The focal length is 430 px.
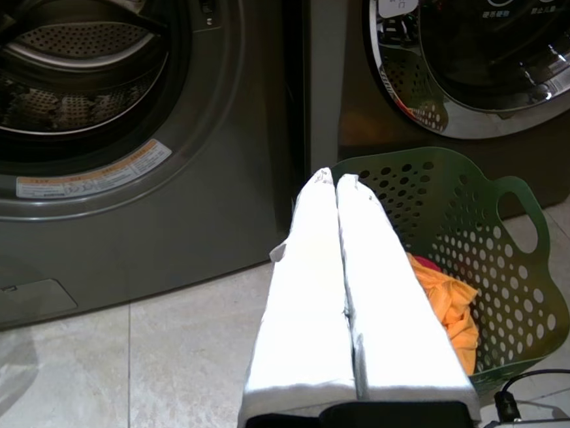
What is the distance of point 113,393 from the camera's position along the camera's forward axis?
0.797 meters

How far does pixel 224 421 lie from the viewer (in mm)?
756

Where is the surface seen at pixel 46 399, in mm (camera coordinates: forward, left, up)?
(795, 448, -348)

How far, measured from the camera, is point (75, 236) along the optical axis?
28.80 inches

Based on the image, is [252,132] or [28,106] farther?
[28,106]

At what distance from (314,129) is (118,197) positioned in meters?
0.345

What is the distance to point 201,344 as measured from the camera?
85.7 centimetres

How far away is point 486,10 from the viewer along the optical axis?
0.598 meters

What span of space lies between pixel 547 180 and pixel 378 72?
0.577 meters

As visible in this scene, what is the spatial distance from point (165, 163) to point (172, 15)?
9.20 inches

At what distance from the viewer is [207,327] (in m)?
0.880

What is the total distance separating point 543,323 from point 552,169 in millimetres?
488

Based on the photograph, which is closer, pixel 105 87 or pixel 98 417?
pixel 98 417

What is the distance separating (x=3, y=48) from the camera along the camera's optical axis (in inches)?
38.60

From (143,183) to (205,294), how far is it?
32.4 cm

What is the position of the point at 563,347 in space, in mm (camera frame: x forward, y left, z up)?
(813, -547, -264)

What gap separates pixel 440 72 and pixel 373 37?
0.138 metres

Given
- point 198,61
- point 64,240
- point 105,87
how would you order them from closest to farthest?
point 198,61
point 64,240
point 105,87

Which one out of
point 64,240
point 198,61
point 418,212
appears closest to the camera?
point 198,61

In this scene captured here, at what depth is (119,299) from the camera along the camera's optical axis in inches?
35.14

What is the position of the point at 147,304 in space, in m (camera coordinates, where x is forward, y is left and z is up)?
(0.920, 0.299, -0.197)

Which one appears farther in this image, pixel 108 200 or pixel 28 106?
pixel 28 106

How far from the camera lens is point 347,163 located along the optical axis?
746 mm
